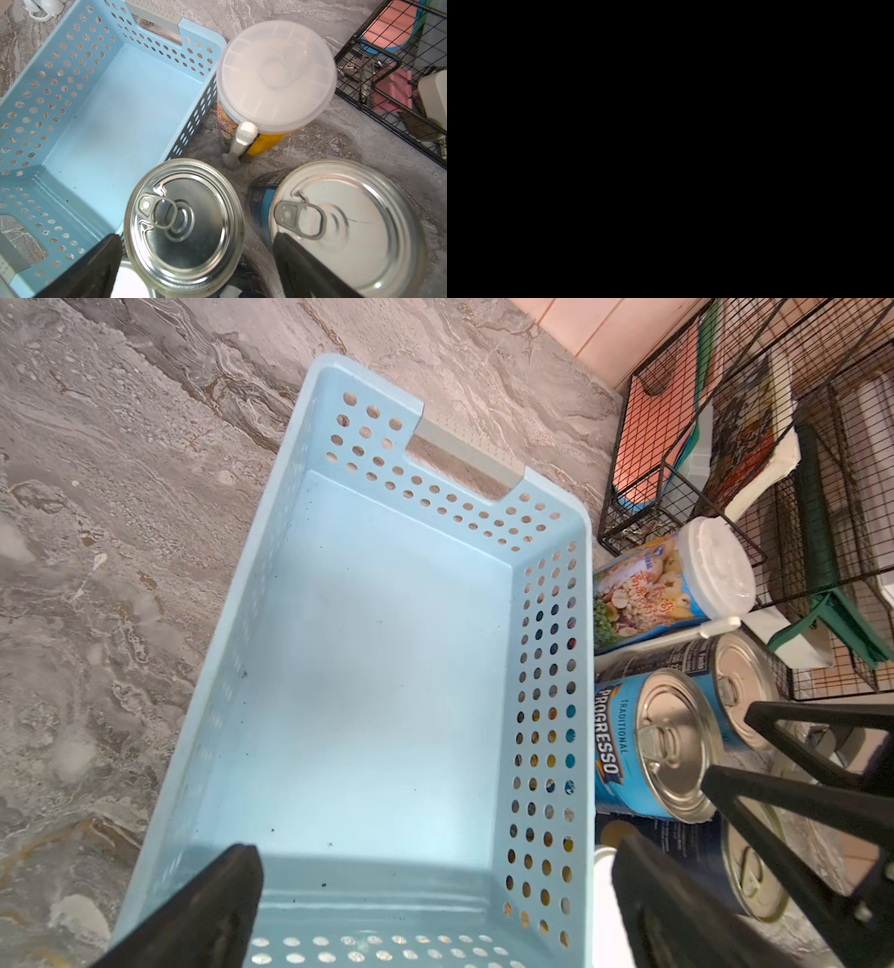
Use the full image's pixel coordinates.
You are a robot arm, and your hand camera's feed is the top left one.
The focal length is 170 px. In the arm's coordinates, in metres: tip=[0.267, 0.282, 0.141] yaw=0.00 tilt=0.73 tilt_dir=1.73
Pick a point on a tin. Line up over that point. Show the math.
Tin: at (183, 206)
Spot straight below the gripper: (204, 237)
Error right in the picture: about -0.014 m
Error up in the picture: about 0.017 m
Picture right, in the arm's axes = (cos(yaw), sin(yaw)) = (cos(0.00), sin(0.00)) = (1.000, 0.000)
Picture up, in the arm's axes = (-sin(yaw), cos(yaw)) = (0.000, 1.000)
Move = error right * picture right + error up * picture up = -0.014 * (1.000, 0.000) + 0.017 * (0.000, 1.000) = (-0.014, 0.017) m
Target = tip + move = (0.267, 0.282) + (-0.014, 0.017) = (0.253, 0.299) m
Distance to move = sqrt((-0.014)^2 + 0.017^2) = 0.022 m
Lined up before moving (within 0.02 m)? 0.022 >= 0.02, so no
